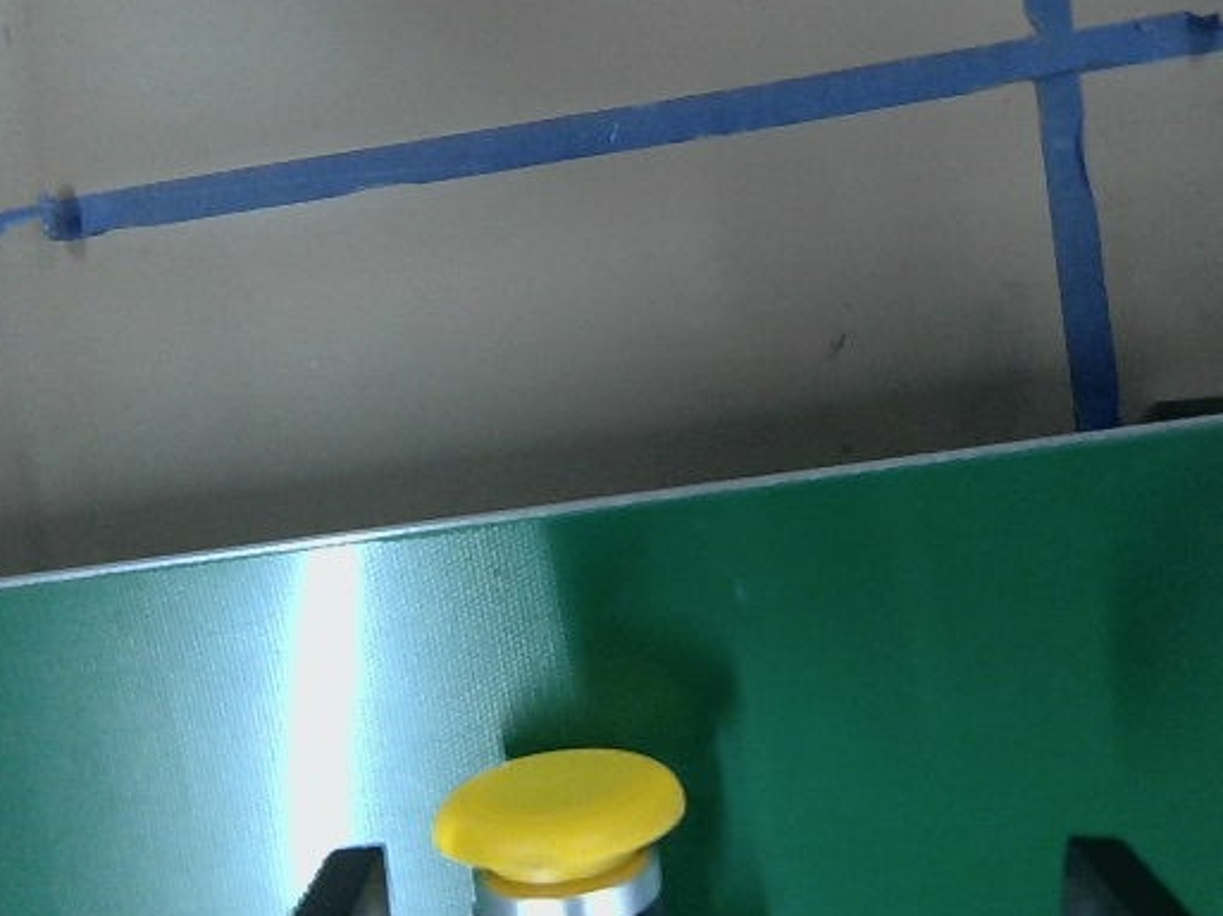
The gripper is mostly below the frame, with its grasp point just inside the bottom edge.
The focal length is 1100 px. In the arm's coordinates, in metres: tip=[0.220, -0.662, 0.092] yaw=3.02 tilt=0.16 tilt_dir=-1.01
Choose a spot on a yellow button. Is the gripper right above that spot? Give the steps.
Yellow button: at (566, 814)
Going straight down, the gripper lands at: (725, 818)
Error right in the image ≈ -0.024 m
Error up in the image ≈ 0.007 m
Image right, in the arm's axes = (cos(yaw), sin(yaw)) = (cos(3.02), sin(3.02)) = (-0.993, 0.121)
Image up, in the arm's axes = (-sin(yaw), cos(yaw)) = (-0.121, -0.993)
Move = error right × image right + error up × image up = -0.024 × (-0.993, 0.121) + 0.007 × (-0.121, -0.993) = (0.023, -0.010) m
Goal = tip + move = (0.220, -0.662) + (0.023, -0.010) = (0.243, -0.672) m
Length of the move = √(0.023² + (-0.010)²) = 0.025 m
Lined up (within 0.02 m)? 0.025 ≥ 0.02, so no
